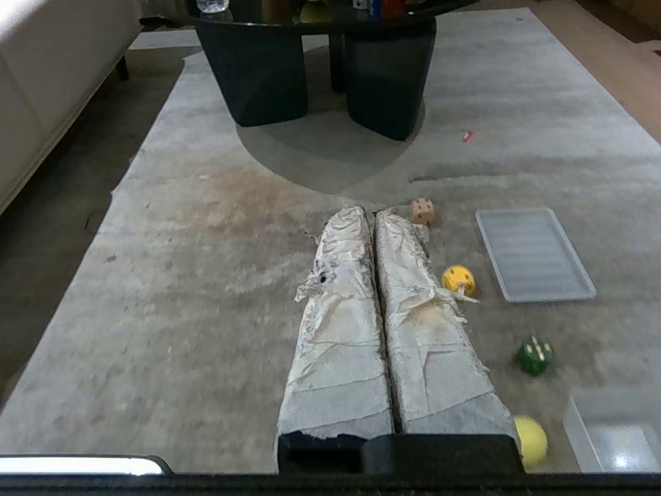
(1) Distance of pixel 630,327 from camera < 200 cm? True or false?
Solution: True.
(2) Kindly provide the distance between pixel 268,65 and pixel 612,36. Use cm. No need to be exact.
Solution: Roughly 143 cm in a straight line.
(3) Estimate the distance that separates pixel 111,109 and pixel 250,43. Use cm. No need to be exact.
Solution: Estimated: 66 cm.
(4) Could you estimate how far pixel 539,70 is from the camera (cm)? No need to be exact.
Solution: About 158 cm.
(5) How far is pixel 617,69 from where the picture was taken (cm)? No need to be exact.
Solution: Around 157 cm.
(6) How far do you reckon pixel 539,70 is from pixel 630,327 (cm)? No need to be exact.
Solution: Close to 110 cm.
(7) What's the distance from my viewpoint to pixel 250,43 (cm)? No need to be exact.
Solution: 121 cm.
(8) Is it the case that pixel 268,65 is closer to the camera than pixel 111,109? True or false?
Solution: True.
